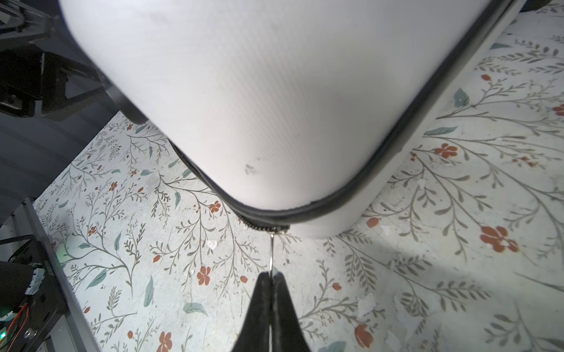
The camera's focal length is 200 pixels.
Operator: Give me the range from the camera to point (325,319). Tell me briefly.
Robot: Roughly 155 millimeters.
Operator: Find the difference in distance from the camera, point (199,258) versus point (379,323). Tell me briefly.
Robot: Estimated 81 millimeters.
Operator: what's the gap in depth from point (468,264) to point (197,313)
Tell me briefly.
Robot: Looks like 53 millimeters.
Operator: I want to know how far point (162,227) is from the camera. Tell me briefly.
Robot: Point (162,227) sits about 267 millimeters away.
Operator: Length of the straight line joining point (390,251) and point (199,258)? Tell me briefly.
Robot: roughly 191 millimeters
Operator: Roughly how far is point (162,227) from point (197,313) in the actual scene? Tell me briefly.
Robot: The distance is about 120 millimeters.
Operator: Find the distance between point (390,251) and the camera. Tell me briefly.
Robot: About 161 millimeters from the camera.
